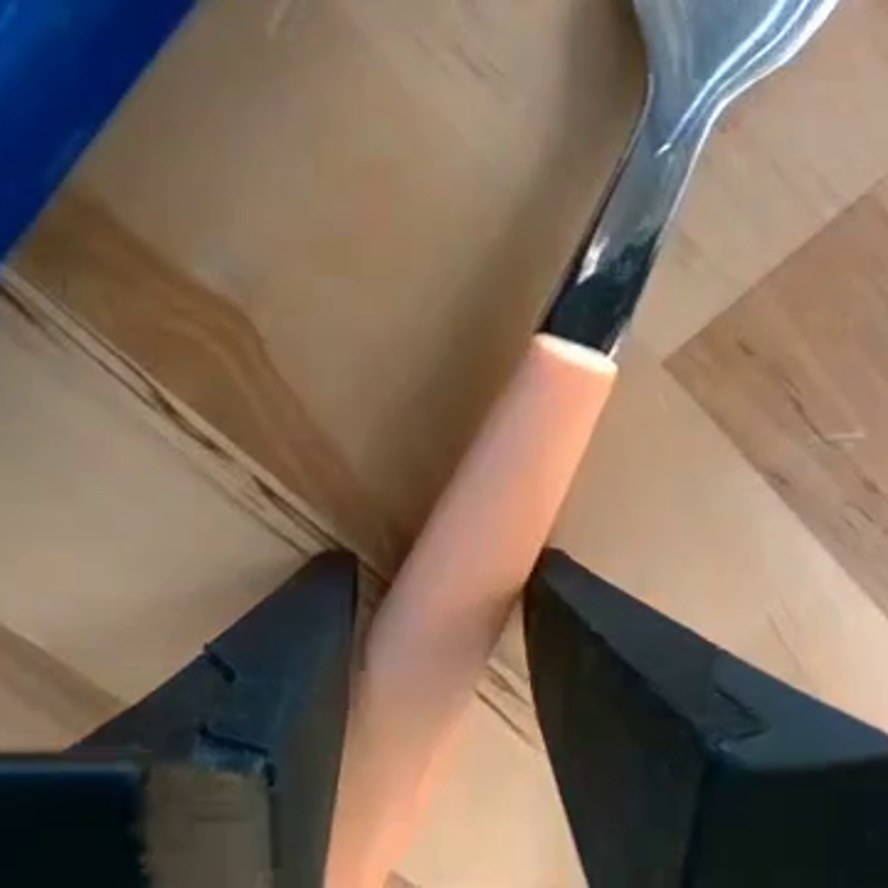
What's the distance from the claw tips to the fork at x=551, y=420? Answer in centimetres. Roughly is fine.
3 centimetres
